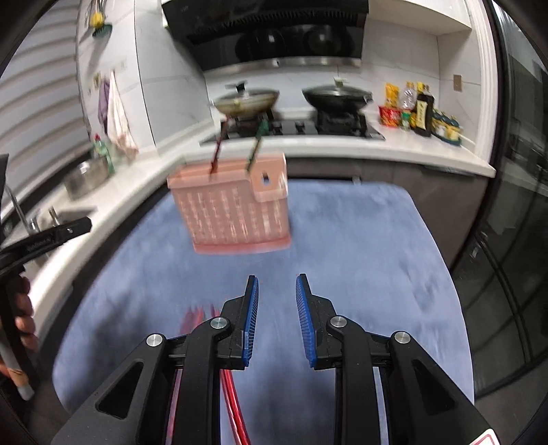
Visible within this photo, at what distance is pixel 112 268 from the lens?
36.7 cm

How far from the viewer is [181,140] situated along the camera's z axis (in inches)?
35.29

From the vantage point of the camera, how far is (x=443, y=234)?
2.523 feet

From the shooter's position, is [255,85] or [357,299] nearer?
[357,299]

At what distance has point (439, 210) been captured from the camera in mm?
703

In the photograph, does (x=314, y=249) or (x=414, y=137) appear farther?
(x=414, y=137)

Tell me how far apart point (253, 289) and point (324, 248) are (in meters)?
0.269

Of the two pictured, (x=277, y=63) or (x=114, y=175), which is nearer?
(x=114, y=175)

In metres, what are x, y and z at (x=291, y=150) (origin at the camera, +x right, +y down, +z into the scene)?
(0.055, -0.268, 0.677)

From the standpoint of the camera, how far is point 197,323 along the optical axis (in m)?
0.267

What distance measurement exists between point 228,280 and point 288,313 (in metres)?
0.111

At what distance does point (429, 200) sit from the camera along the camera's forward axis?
68.9 cm

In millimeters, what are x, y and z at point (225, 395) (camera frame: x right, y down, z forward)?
(-57, 192, 186)

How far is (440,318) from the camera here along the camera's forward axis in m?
0.218

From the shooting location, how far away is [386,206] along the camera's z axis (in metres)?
0.432

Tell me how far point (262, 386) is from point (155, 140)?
925 millimetres

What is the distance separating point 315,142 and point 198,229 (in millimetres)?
502

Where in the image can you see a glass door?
[514, 205]
